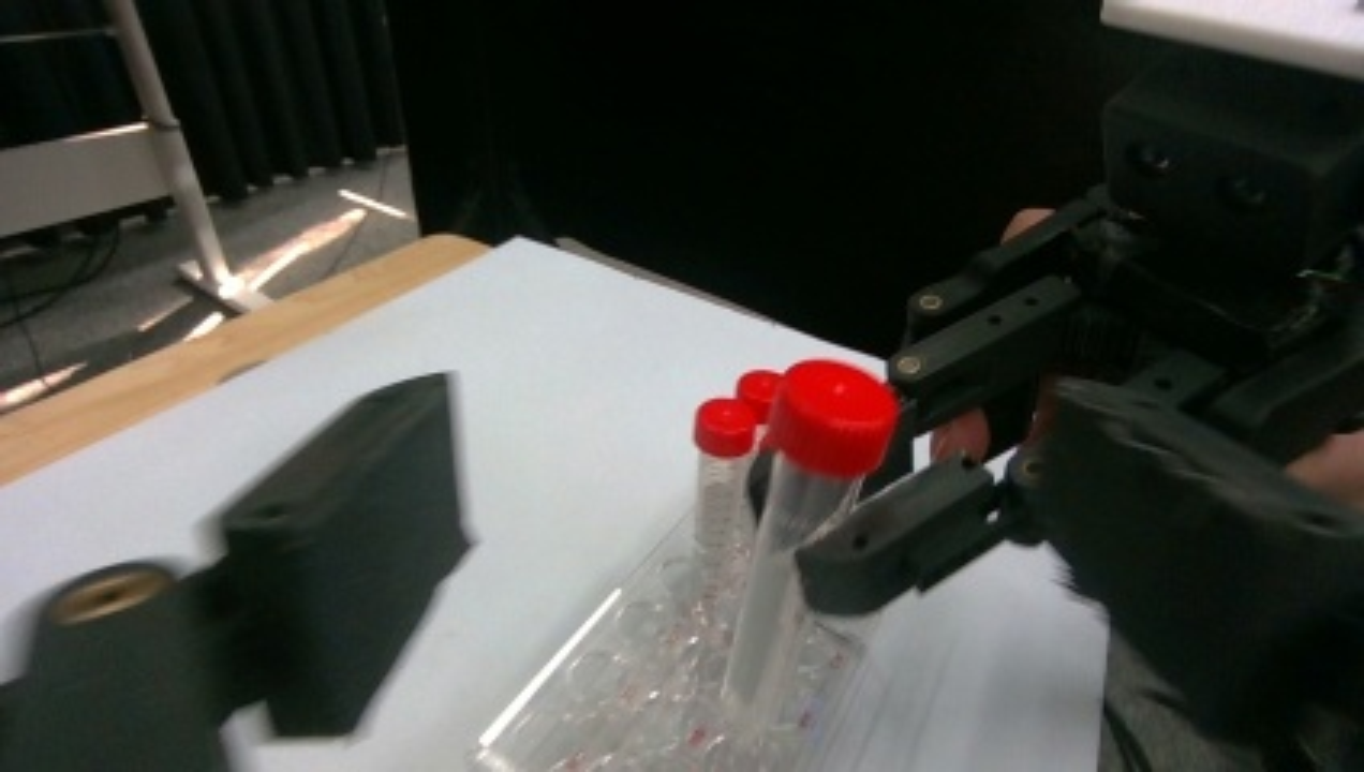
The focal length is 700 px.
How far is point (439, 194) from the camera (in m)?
1.51
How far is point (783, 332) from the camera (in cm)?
52.5
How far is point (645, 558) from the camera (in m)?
0.34
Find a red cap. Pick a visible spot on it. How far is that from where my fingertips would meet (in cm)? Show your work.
Where the fingertips would meet: pixel (742, 432), depth ≈ 11.4 cm
Red cap: pixel (725, 426), depth ≈ 23.0 cm
Ahead = object depth - fingertip depth = 23.0 - 11.4 = 11.6 cm
Right of the fingertips ≈ 0.4 cm
Down from the fingertips ≈ 0.6 cm
Total distance = √(ahead² + right² + down²) = √(11.6² + 0.4² + 0.6²) = 11.6 cm
